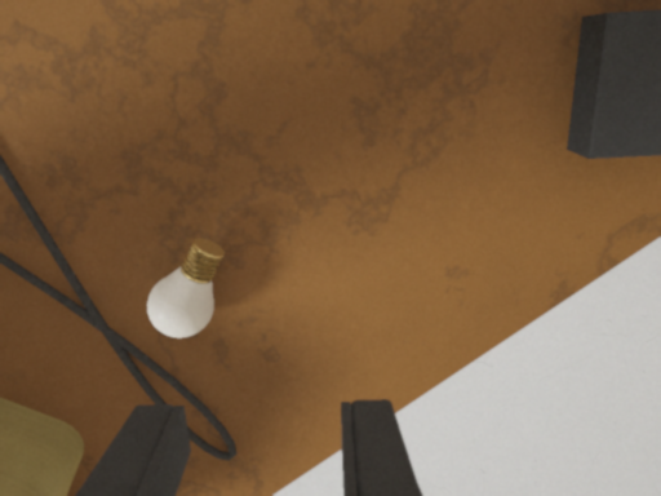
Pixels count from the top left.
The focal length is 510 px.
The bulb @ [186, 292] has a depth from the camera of 20.7 cm.
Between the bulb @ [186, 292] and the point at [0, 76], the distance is 11.2 cm.
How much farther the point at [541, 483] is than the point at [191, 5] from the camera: 8.1 cm.
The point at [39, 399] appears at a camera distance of 25.6 cm.
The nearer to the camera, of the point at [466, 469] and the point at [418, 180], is the point at [418, 180].
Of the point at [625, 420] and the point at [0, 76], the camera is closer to the point at [0, 76].
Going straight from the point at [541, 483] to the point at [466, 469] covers 4.2 cm.
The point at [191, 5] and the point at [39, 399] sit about 20.4 cm from each other.
